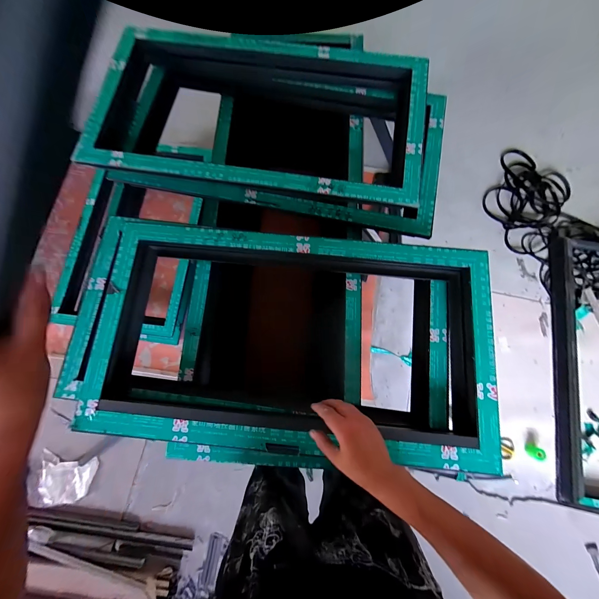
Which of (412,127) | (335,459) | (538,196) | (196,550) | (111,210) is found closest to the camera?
(335,459)

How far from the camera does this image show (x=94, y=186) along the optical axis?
1.33 meters

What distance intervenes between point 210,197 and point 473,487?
1661mm

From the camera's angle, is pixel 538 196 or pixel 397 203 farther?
pixel 538 196

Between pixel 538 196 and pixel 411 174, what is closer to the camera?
pixel 411 174

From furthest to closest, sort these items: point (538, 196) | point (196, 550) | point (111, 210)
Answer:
point (538, 196) > point (111, 210) > point (196, 550)

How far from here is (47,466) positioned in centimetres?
120.8

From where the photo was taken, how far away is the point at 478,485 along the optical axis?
4.061 ft

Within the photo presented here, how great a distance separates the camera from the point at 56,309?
3.964 ft

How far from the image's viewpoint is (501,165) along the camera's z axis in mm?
1669

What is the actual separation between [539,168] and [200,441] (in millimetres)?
2342

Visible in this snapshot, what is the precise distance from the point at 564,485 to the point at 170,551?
1800 mm

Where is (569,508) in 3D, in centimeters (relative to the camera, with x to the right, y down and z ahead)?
(123.1, 95.2, 120.2)

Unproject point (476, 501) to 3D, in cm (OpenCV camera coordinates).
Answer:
(81.8, 93.4, 121.8)

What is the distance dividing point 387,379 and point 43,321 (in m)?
1.38

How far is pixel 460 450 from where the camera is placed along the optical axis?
0.54m

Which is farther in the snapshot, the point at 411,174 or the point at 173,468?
the point at 173,468

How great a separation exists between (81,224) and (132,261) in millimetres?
970

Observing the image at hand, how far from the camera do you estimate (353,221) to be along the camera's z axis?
723mm

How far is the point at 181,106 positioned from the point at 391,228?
1.35 m

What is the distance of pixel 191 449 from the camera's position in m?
0.67

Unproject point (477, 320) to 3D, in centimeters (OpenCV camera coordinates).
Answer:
(40.4, 4.8, 59.8)

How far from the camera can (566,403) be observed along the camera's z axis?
51.32 inches
